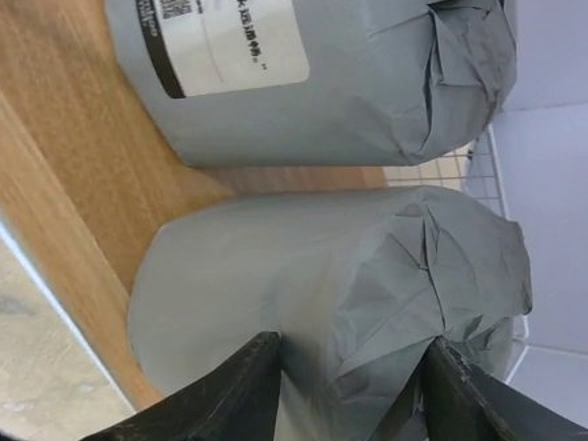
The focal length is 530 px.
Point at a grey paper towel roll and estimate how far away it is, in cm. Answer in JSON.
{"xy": [266, 56], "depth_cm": 14.6}
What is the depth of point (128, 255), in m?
0.200
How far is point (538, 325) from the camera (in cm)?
39.4
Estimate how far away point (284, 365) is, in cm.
14.0
